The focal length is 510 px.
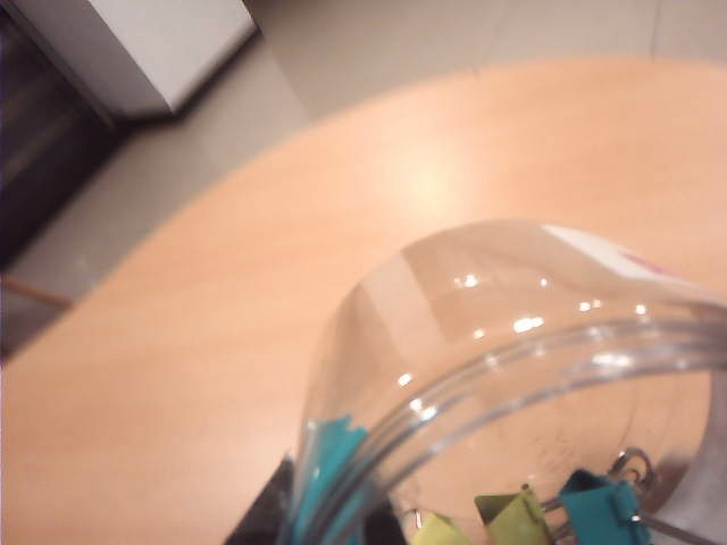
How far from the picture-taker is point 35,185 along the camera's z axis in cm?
277.4

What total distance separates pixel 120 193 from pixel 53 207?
0.38 meters

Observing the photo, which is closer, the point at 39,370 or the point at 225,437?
the point at 225,437

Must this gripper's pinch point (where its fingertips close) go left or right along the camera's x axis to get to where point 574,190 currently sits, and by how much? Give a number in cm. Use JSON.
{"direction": "right", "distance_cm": 16.9}

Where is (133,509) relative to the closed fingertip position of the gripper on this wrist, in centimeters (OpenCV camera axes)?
(-16.4, 13.3, 28.0)

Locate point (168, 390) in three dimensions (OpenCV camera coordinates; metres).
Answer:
(-0.176, 0.100, 0.445)

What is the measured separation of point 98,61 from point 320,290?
9.309 ft

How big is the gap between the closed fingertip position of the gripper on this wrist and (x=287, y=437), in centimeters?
28.3

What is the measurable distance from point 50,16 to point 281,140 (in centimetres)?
125.9

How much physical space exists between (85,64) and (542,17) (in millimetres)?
2297

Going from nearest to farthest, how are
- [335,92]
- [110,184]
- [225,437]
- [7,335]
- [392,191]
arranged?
[225,437] < [392,191] < [7,335] < [335,92] < [110,184]

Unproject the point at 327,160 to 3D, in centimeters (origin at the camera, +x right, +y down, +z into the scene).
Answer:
(-5.3, -13.2, 60.2)

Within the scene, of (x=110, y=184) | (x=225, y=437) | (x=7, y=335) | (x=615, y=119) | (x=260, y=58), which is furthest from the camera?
(x=260, y=58)

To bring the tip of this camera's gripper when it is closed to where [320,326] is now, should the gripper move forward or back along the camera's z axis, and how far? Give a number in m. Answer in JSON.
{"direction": "forward", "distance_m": 0.328}

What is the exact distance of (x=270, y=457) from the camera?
1.170ft

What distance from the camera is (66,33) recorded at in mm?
2553

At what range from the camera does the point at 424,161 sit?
521 mm

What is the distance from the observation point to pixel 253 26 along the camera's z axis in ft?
10.82

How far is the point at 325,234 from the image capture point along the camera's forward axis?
50.6 centimetres

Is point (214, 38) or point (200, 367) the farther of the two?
point (214, 38)

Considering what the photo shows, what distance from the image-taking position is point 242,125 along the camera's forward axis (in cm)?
281.5

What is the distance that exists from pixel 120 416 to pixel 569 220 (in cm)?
40.4

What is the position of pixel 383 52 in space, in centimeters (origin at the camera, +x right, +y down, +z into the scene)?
(5.3, -115.6, 270.5)

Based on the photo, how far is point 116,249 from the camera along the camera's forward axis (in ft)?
7.92

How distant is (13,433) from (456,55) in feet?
7.56

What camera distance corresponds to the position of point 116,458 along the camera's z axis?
41.6 centimetres

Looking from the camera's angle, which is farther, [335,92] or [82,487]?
[335,92]
